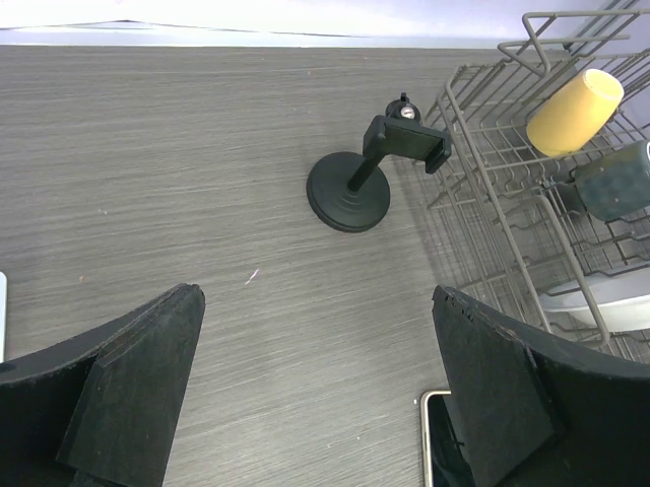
Roughly how far is point <171, 218> from the yellow cup near <575, 111> in the actual scene? In m, please. Format: JSON
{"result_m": 0.53}
Roughly how far is point <528, 280> from point <351, 292> in the actual scene? In m, please. Format: JSON
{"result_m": 0.20}
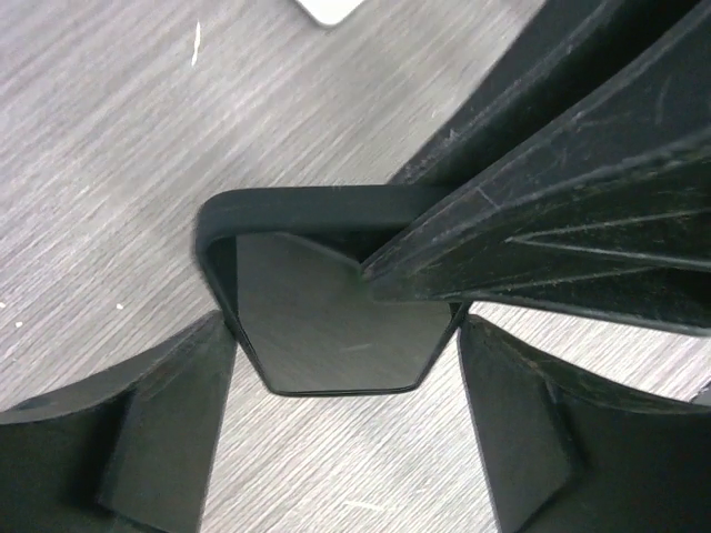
Roughly how far is point <83, 265> from the phone near <323, 322> in the actual scene? In m, please. Format: JSON
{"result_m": 0.18}
Roughly how far is point <20, 249> from point <224, 164> in the actual scene? In m, please. Format: JSON
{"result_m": 0.12}
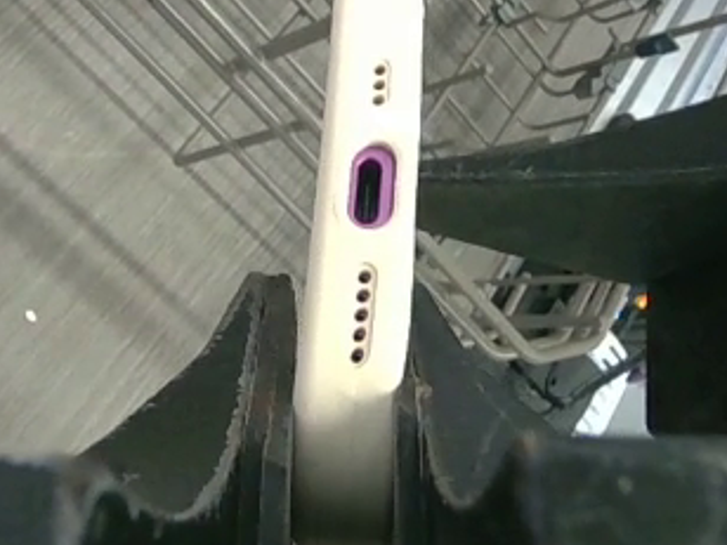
Roughly how far is point <470, 388> from point <607, 371> in the actual scene? In m, please. Format: JSON
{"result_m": 0.51}
Roughly how far is the phone near <371, 206> from point <81, 265> in the actual scene? In m, please. Format: JSON
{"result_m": 0.33}
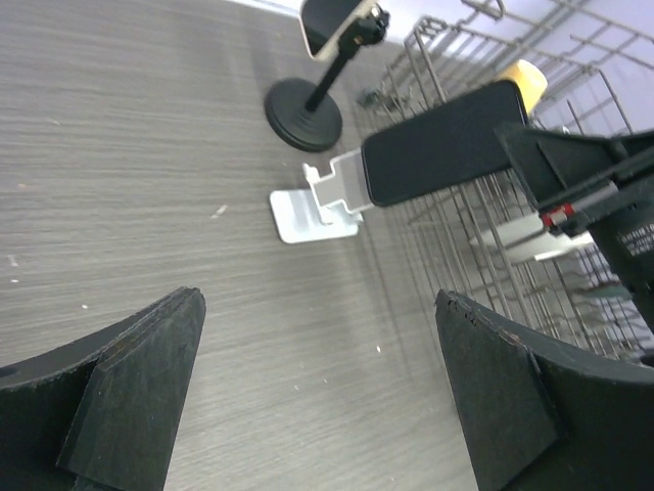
Roughly how far is the black phone near <439, 143> from point <114, 241> in the actual scene? In m, please. Format: JSON
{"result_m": 0.31}
Roughly how far is point <346, 145> from point <259, 82> in the actual scene? In m, please. Format: JSON
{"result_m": 0.15}
